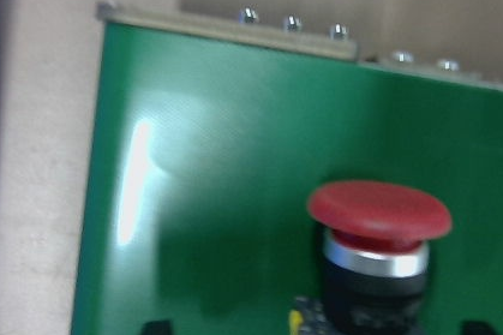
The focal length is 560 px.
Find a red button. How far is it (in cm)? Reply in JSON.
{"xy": [377, 216], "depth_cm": 16.3}
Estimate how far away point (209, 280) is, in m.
0.180
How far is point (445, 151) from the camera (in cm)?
17.7
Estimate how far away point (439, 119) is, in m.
0.175
